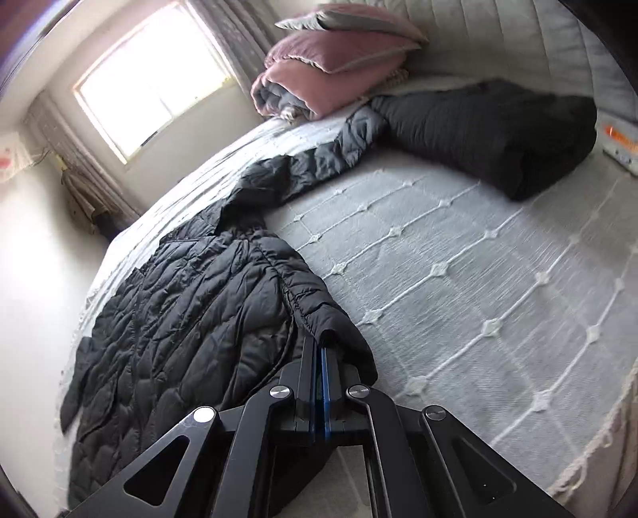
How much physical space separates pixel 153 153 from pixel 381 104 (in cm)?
247.9

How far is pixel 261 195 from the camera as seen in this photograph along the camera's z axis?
0.434 metres

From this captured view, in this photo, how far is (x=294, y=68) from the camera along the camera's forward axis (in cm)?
62.9

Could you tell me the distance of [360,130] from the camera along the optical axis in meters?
0.395

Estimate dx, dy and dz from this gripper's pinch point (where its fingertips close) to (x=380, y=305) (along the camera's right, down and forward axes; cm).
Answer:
(5.3, -1.1, 8.8)

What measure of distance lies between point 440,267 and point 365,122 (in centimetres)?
33.9

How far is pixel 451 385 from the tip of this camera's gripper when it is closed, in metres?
0.097

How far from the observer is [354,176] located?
1.258ft

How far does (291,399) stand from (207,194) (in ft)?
2.701

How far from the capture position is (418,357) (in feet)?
0.554

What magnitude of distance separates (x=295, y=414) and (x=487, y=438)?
13.0 cm

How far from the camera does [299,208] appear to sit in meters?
0.390

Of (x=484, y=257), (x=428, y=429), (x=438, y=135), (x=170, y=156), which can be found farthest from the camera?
(x=170, y=156)

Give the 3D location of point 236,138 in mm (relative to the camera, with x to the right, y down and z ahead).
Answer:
(-840, -1388, 2069)

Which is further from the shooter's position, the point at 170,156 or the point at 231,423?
the point at 170,156

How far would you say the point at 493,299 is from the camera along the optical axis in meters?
0.162

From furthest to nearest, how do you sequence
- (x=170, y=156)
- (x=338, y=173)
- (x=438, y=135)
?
(x=170, y=156) → (x=338, y=173) → (x=438, y=135)

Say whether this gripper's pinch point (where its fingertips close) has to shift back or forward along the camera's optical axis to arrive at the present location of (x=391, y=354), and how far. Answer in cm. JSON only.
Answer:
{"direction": "forward", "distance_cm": 5.2}

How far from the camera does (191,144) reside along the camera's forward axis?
6.363 ft

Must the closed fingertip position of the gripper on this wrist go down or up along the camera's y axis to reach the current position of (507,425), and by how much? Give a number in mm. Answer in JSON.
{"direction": "down", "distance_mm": 58}

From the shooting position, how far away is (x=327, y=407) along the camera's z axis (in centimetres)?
7.3

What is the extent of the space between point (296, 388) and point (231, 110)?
2604 millimetres

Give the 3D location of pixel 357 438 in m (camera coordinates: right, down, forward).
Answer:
(0.011, 0.050, 0.063)

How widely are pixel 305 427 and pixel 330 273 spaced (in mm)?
214

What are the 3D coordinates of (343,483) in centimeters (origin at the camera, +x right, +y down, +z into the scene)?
(1.6, 14.1, 12.3)

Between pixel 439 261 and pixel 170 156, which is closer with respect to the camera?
pixel 439 261

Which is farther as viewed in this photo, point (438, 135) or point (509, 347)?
point (438, 135)
